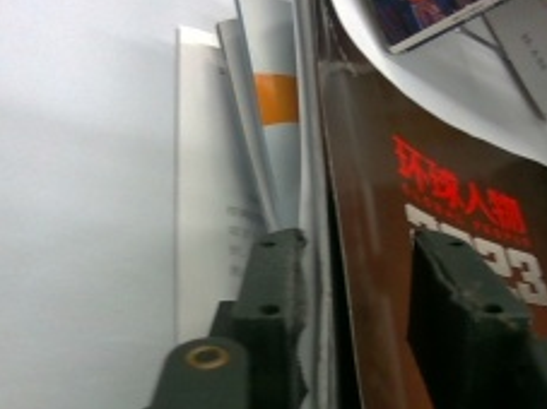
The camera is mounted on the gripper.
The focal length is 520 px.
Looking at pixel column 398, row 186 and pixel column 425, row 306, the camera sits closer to pixel column 425, row 306.
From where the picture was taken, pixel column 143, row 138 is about 14cm away.
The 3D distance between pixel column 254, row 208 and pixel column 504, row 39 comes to 24cm.
